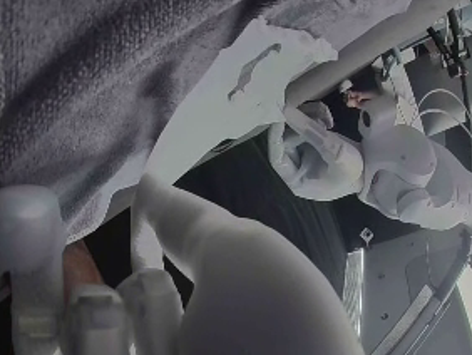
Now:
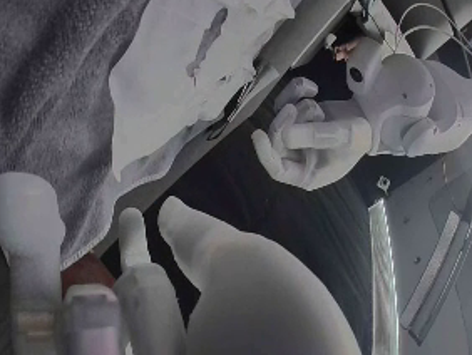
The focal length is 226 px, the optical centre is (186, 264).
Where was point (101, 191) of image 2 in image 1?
[103, 188]
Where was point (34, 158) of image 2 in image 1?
[46, 154]
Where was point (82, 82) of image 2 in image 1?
[111, 90]
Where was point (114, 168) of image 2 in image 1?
[120, 168]
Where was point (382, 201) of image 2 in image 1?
[362, 251]
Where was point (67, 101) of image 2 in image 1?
[91, 105]
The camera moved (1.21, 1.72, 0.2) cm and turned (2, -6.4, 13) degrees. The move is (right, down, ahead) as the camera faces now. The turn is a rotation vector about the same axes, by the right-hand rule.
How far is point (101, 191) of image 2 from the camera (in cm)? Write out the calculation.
Same point in image 1: (103, 188)
Lens distortion: too large to triangulate
Depth by eye ≈ 15.5 cm
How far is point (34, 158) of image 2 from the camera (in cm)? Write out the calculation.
Same point in image 1: (46, 154)
Lens distortion: too large to triangulate
Depth by eye ≈ 8.1 cm
